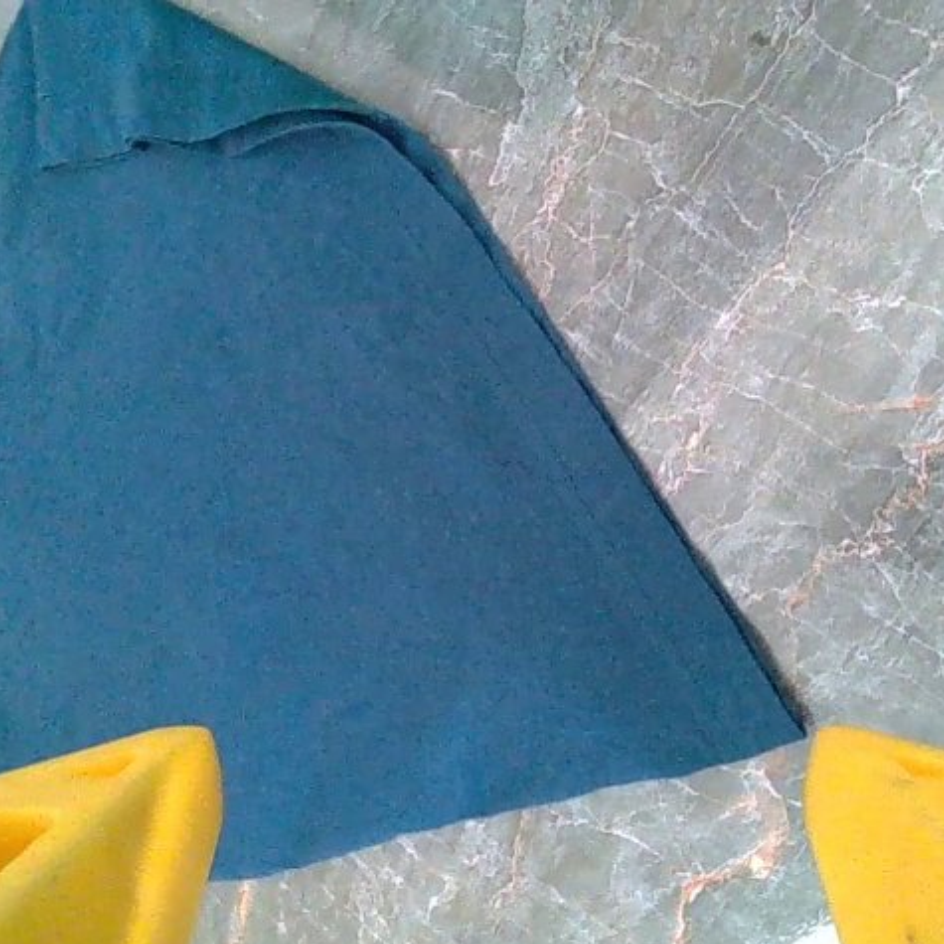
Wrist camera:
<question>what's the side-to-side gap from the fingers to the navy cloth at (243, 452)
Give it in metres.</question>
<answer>0.112 left</answer>
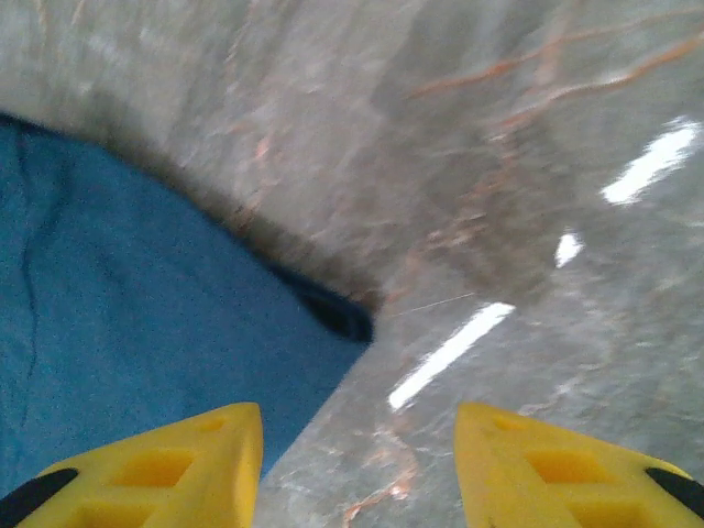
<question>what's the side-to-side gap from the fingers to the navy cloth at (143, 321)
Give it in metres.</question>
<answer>0.070 left</answer>
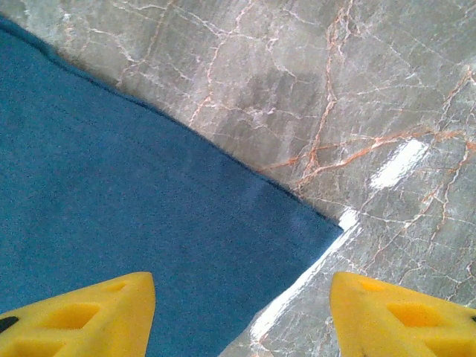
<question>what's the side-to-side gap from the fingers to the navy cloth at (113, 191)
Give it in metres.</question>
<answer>0.070 left</answer>
